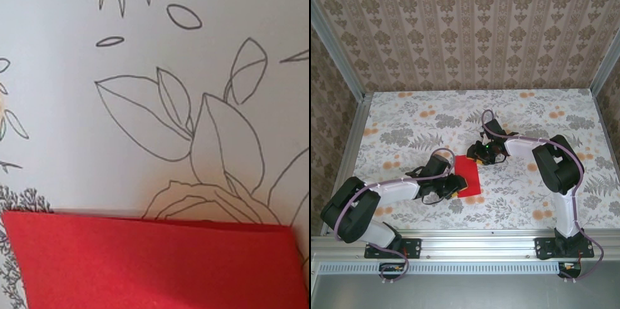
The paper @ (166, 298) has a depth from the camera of 10 centimeters.
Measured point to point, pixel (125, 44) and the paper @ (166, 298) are 5 centimeters apart.
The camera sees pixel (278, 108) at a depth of 7 centimeters.
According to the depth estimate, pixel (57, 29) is 11 centimeters from the camera.
